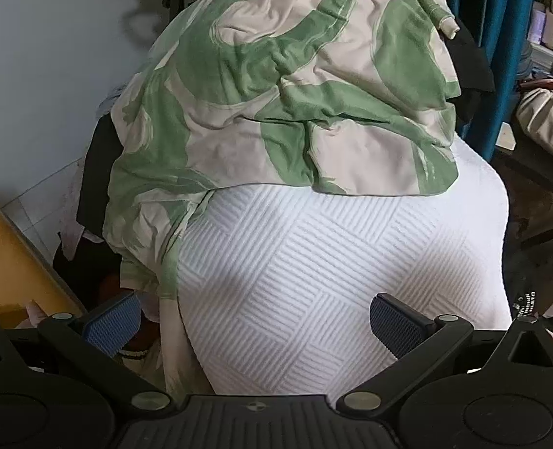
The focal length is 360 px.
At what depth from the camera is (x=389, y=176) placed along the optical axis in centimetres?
29.0

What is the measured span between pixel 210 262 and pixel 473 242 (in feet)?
0.834

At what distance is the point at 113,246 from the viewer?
1.276 ft

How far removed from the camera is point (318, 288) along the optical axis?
295 millimetres

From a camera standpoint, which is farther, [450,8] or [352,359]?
[450,8]

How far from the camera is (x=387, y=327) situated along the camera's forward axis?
12.3 centimetres

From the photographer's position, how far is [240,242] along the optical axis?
0.290m

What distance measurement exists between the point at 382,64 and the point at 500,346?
10.46 inches

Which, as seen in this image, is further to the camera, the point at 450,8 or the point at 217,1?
the point at 450,8

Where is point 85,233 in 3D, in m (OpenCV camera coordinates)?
(-0.308, 0.017, 0.529)

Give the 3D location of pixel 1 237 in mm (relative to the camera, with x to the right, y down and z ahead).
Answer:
(-460, 27, 480)

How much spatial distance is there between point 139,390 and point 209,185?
9.78 inches

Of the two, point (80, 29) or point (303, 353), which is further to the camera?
point (80, 29)

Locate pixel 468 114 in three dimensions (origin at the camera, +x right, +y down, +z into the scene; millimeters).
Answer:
(228, -127, 369)

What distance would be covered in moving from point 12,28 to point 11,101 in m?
0.313

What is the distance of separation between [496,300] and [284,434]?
1.272 ft

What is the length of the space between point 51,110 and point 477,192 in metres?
1.647

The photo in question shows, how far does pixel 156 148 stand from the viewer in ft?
1.099

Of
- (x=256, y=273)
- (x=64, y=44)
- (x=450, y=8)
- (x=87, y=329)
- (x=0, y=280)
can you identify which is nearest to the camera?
(x=87, y=329)

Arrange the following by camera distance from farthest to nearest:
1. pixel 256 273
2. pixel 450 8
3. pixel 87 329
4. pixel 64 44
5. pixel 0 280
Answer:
pixel 64 44
pixel 0 280
pixel 450 8
pixel 256 273
pixel 87 329

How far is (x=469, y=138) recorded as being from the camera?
1.800 ft

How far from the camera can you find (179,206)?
308mm

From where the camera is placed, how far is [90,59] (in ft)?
4.486
